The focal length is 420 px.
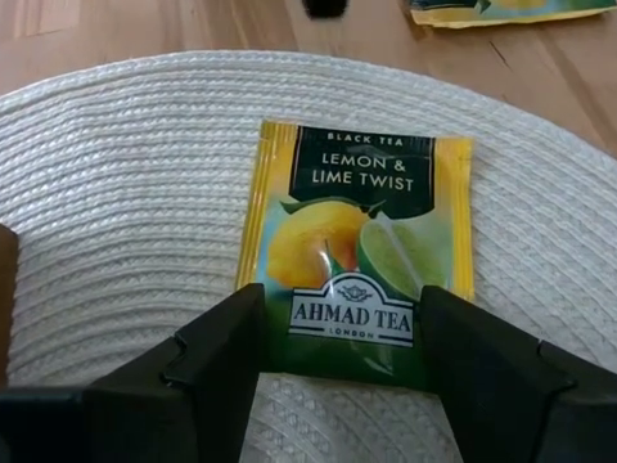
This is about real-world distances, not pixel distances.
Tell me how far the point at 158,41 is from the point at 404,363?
0.455ft

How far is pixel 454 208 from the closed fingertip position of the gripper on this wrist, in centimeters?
3.9

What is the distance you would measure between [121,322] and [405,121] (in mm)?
105

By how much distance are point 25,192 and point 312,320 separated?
0.097 metres

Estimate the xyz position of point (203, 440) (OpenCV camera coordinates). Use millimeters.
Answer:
(-15, 31, 61)

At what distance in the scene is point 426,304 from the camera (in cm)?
10.1

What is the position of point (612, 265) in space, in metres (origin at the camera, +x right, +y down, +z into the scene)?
(0.085, 0.010, 0.115)

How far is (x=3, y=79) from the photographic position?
0.147 meters

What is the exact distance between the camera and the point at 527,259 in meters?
0.116

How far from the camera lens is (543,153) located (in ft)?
0.421

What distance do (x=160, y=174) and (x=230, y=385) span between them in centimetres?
7.8

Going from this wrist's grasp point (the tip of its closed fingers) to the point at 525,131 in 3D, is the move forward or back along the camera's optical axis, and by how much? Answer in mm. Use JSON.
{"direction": "forward", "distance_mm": 23}

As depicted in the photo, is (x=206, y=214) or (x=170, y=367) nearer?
(x=170, y=367)

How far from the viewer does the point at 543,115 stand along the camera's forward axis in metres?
0.136

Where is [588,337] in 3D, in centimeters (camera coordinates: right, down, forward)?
(7.5, 2.8, 10.9)

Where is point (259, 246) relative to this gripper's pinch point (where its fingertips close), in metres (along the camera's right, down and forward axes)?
(-0.024, -0.016, 0.001)

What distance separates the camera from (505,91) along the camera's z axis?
0.140 m

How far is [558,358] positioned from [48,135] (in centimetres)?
15.1

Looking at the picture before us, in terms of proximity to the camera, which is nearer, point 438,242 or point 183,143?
point 438,242

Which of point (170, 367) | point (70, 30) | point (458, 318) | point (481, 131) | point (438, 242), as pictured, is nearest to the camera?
point (170, 367)

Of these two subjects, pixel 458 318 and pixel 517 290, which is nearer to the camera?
pixel 458 318

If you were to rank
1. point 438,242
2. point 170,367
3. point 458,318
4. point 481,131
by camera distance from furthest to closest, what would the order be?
point 481,131 > point 438,242 > point 458,318 > point 170,367

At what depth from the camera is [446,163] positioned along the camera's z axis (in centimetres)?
11.6

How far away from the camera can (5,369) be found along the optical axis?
0.109 meters

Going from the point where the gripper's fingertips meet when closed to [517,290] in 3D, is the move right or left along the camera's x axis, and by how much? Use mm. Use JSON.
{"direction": "right", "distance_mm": 47}

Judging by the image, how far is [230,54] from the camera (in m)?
0.145

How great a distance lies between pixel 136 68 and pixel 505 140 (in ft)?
0.415
